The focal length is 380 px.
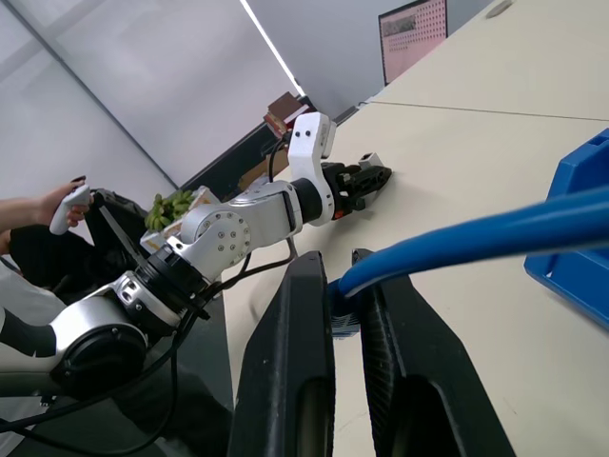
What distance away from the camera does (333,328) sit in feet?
0.29

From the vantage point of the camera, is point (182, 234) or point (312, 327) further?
point (182, 234)

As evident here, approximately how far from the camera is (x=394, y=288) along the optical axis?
0.243 feet

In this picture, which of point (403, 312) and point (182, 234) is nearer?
point (403, 312)

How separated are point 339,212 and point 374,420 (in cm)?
34.1

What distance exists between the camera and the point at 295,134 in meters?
0.41

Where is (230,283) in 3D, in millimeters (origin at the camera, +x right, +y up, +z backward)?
(-72, -55, -394)

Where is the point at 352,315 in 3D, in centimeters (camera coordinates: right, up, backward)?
(1.2, -1.9, -8.5)

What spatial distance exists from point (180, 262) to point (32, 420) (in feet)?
0.54

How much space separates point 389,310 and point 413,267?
13 mm

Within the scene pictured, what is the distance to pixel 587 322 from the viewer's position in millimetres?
197

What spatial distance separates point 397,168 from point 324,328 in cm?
40.6

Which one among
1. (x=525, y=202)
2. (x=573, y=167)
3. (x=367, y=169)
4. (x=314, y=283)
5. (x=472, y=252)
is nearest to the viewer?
(x=472, y=252)

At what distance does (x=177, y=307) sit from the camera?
322 mm

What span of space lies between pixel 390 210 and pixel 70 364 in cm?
30.9

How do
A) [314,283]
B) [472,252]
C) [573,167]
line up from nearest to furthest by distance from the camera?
1. [472,252]
2. [314,283]
3. [573,167]

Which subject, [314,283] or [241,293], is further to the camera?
[241,293]

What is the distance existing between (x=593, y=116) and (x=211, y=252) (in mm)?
339

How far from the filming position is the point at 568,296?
0.18 m

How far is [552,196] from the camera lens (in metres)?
0.19

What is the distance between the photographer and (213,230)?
0.33 metres

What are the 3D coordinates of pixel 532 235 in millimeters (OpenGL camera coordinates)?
(28, -1, -45)

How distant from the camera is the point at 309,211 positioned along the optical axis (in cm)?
38.4
